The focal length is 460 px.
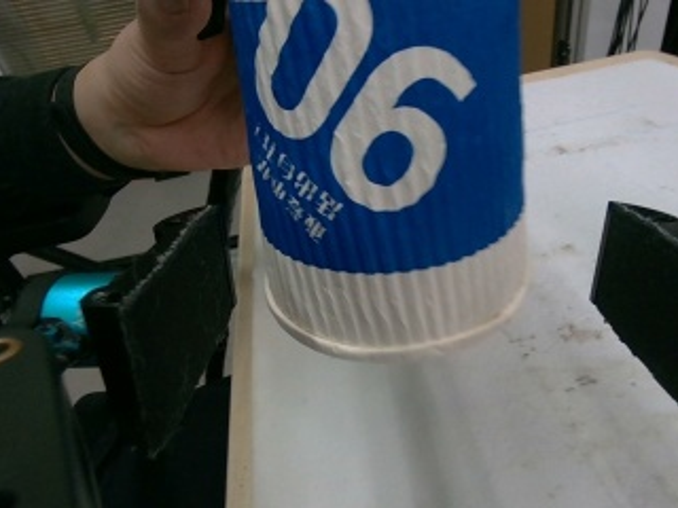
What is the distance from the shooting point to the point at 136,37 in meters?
0.18

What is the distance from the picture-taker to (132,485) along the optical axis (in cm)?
29.9

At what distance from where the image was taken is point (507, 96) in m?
0.09

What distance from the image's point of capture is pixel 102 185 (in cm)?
28.1

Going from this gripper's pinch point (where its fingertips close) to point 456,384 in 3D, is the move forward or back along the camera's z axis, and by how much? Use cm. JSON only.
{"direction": "forward", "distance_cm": 11.5}

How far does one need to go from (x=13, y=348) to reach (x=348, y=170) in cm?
5.8

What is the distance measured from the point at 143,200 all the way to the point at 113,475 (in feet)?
6.16

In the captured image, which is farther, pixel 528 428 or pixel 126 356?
pixel 528 428

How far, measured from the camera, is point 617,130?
0.41 m

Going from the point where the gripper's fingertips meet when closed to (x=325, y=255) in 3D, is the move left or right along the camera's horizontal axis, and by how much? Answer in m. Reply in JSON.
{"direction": "left", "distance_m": 0.021}

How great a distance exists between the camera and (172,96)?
201 mm

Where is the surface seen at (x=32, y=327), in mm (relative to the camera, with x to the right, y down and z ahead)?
(-49, 12, 77)

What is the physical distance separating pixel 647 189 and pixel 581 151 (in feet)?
0.26

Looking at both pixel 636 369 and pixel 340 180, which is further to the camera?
pixel 636 369

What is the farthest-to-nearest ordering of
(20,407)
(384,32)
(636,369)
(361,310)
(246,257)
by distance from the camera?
(246,257) > (636,369) > (361,310) > (384,32) > (20,407)

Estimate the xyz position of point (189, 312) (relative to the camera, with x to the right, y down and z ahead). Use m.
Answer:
(-0.027, 0.010, 0.085)

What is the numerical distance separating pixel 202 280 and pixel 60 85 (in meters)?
0.21

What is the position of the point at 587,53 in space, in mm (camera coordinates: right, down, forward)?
(1062, -856, 1871)

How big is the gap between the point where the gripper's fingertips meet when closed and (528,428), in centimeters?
13.2

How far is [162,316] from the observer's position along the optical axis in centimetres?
7.7

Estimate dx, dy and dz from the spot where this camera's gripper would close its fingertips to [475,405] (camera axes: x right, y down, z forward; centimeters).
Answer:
(4.7, 6.6, 10.3)

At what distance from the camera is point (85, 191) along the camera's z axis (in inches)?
11.43

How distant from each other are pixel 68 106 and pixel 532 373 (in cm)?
26.8

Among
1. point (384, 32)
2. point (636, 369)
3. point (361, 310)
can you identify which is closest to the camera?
point (384, 32)

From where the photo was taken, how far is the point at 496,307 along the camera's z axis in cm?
10.3
